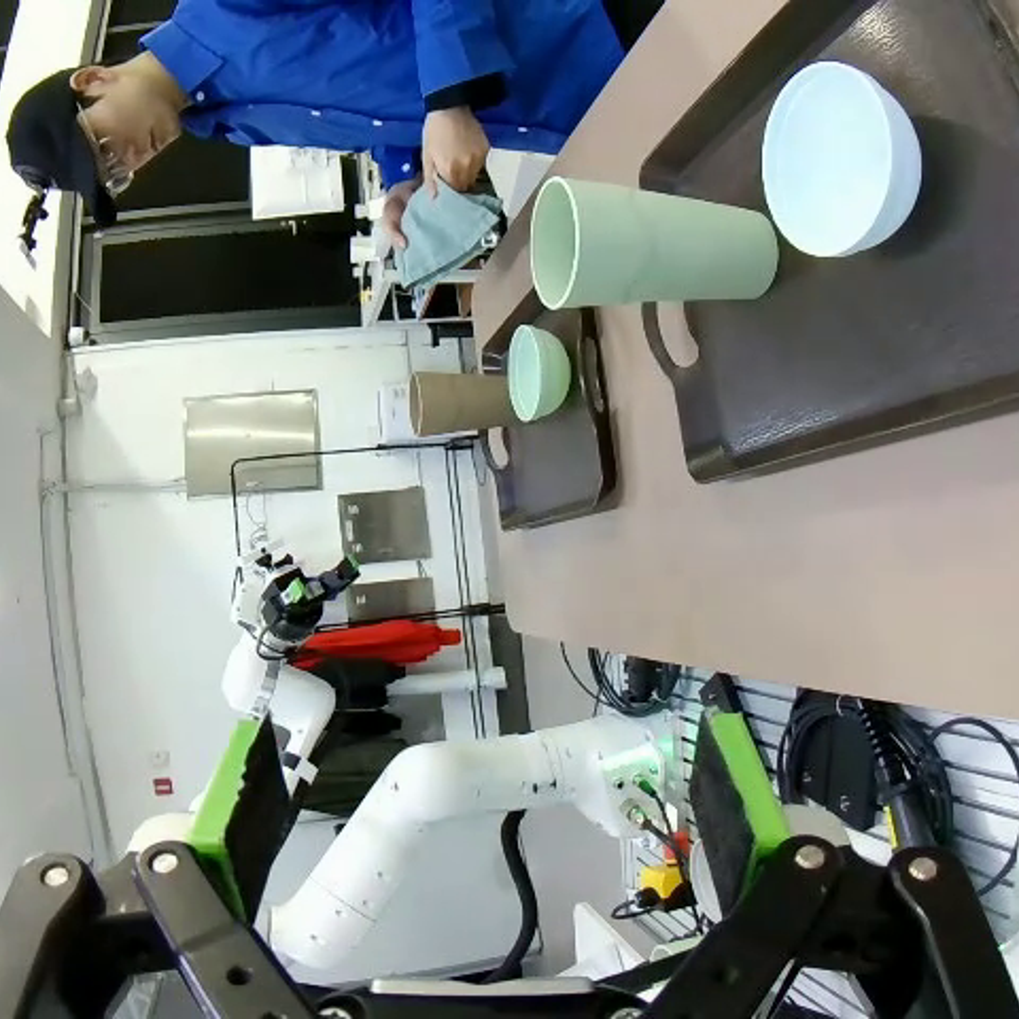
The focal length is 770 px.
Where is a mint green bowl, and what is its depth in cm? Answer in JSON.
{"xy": [540, 366], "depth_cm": 83.3}
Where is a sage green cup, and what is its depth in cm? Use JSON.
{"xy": [610, 245], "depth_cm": 44.5}
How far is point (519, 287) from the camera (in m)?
1.038
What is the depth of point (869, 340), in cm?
42.0
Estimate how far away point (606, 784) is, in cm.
102.5
